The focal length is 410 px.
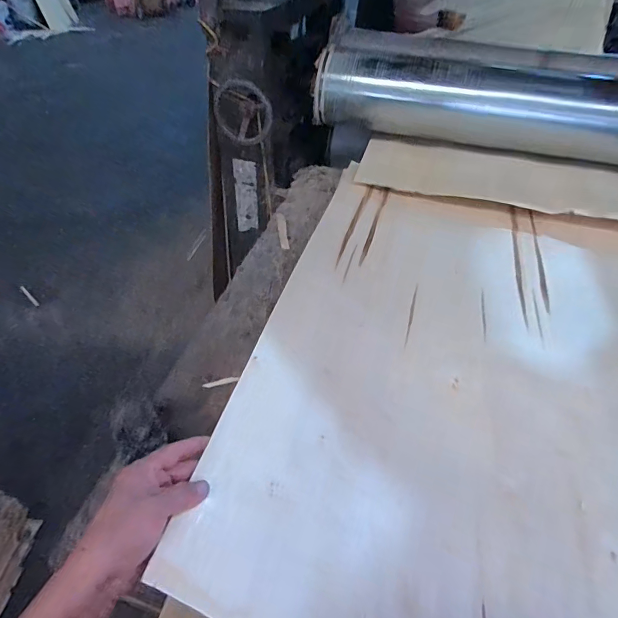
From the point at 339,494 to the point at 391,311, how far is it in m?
0.40

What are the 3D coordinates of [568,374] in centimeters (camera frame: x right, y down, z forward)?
(46.6, 11.8, 72.7)

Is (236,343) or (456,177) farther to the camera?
(456,177)

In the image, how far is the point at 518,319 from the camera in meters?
0.82

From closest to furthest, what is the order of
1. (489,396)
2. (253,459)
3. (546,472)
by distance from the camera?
(253,459)
(546,472)
(489,396)

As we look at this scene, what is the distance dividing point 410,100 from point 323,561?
1137mm

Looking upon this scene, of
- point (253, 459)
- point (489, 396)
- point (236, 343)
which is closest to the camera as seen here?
point (253, 459)

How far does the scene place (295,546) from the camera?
40.9 centimetres

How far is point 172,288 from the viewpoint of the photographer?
204.4cm

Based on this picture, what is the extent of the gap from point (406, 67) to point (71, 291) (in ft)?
5.52

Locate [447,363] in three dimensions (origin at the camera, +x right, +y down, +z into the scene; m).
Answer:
(0.248, 0.098, 0.725)

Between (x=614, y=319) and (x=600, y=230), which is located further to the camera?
(x=600, y=230)

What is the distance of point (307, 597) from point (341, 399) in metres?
0.26

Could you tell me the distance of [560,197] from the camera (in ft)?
3.51

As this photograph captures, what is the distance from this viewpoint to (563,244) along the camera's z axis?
98.7cm

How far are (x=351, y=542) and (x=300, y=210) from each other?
86.8 cm

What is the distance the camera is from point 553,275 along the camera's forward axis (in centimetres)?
92.1

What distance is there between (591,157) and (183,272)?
1.76 metres

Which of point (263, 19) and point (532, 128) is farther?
point (532, 128)

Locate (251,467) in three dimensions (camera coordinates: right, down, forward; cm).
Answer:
(-6.1, 16.8, 43.0)

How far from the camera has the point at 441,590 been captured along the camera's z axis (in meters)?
0.46

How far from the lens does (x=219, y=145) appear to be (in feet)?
3.92

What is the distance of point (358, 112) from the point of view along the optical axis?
3.892 feet
